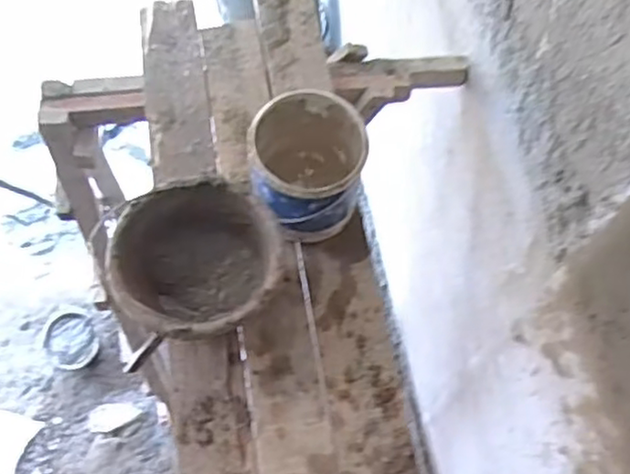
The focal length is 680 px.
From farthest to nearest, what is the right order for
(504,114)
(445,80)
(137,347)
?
(137,347) → (445,80) → (504,114)

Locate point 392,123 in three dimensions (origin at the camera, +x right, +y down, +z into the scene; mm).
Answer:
(321, -466, 2823)

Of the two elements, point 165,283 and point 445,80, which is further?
point 445,80

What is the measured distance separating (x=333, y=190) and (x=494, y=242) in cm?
53.6

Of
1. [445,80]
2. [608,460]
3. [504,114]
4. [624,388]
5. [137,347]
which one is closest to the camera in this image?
[624,388]

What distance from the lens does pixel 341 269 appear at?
3.778 feet

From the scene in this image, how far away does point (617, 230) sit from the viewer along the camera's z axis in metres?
0.889

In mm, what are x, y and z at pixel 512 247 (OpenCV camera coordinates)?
(380, 20, 1315)

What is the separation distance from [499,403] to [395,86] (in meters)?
0.819

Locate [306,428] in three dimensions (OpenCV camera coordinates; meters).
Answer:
(-0.013, 0.295, 1.053)

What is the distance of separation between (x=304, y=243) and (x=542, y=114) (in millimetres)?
447

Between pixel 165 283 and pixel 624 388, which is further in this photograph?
pixel 165 283

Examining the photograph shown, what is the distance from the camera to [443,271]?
2027mm

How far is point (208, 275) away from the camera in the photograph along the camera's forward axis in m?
1.135

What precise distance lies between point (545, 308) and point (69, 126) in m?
0.965

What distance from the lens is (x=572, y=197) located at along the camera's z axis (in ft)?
3.481

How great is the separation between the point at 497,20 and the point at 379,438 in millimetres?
749

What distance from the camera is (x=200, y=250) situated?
3.685 feet

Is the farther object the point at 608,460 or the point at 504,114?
the point at 504,114

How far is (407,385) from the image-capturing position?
9.496 feet

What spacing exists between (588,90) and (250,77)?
2.042ft

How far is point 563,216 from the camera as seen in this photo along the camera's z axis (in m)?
1.091

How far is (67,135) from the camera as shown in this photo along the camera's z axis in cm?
134.9
